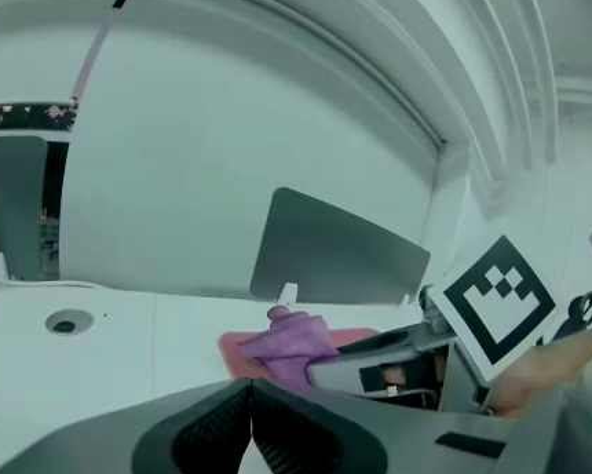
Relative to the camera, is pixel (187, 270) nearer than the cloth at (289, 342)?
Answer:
Nope
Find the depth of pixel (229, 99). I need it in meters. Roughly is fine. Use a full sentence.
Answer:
Pixel (229, 99) has a depth from the camera of 0.58 m.
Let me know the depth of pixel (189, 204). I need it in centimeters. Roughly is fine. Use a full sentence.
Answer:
Pixel (189, 204) has a depth from the camera of 56 cm.
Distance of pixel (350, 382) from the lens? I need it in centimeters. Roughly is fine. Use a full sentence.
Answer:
From the viewpoint of this photo, pixel (350, 382) is 14 cm away.
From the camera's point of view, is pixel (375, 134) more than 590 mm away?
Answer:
Yep
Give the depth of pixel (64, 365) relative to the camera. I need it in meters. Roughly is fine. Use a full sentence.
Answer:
Pixel (64, 365) lies at roughly 0.10 m from the camera.
